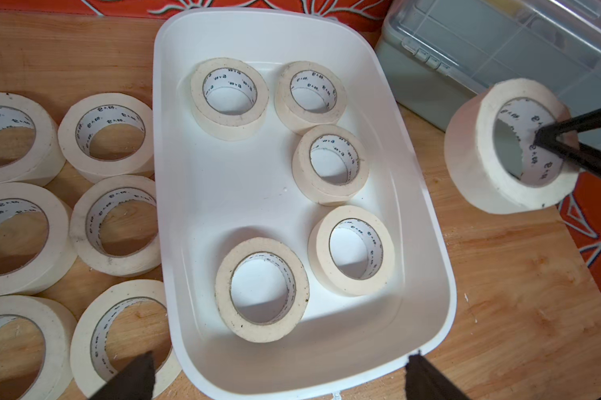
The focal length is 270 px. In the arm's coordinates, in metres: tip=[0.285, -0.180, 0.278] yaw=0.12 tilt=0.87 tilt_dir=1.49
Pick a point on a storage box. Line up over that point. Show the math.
Storage box: at (241, 191)
Spot straight below the gripper: (228, 339)
Error right in the image ≈ 0.007 m
Error up in the image ≈ 0.187 m
Image right, in the arm's axes = (cos(yaw), sin(yaw)) = (cos(0.12), sin(0.12)) = (0.993, 0.120)
Image up, in the arm's axes = (-sin(yaw), cos(yaw)) = (-0.120, 0.993)
Move = error right × image right + error up × image up = 0.007 × (0.993, 0.120) + 0.187 × (-0.120, 0.993) = (-0.015, 0.187) m
New position = tip + move = (0.285, -0.180) + (-0.015, 0.187) = (0.270, 0.007) m
Distance to move = √((-0.015)² + 0.187²) = 0.188 m
Lined up before the move (within 0.02 m)? 0.188 ≥ 0.02, so no
